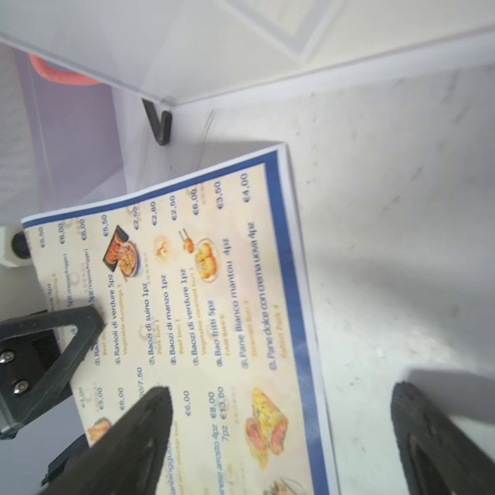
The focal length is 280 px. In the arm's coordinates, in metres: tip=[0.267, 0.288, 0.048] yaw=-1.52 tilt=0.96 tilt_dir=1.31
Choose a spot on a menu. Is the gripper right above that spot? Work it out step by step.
Menu: pixel (214, 309)
Spot straight below the gripper: (353, 360)
Gap right in the image ≈ -0.079 m
Gap up in the image ≈ -0.001 m
Image right, in the arm's axes = (cos(yaw), sin(yaw)) = (cos(-1.52), sin(-1.52)) = (0.051, -0.999)
Image up, in the arm's axes = (-sin(yaw), cos(yaw)) = (0.999, 0.051)
Move = gap right · image right + gap up · image up = -0.079 · (0.051, -0.999) + (-0.001) · (0.999, 0.051) = (-0.005, 0.079) m
Target = tip + move = (0.267, 0.288) + (-0.005, 0.079) = (0.262, 0.367) m
Length of the move = √((-0.005)² + 0.079²) = 0.079 m
Lined up (within 0.02 m)? 0.079 ≥ 0.02, so no
